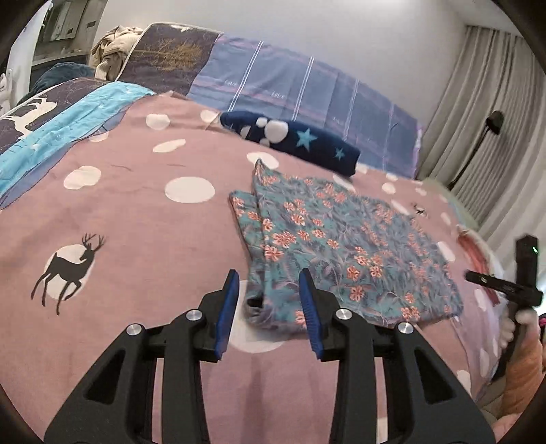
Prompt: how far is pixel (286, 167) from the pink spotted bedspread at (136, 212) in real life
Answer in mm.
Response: approximately 298 millimeters

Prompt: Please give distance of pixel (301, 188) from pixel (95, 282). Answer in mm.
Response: approximately 331 millimeters

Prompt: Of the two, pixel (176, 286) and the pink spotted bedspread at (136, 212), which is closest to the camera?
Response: pixel (176, 286)

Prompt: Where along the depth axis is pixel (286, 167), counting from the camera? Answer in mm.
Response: approximately 417 millimeters

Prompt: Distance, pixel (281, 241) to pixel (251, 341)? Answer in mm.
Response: approximately 109 millimeters

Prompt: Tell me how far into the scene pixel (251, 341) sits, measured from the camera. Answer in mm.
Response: approximately 147 millimeters

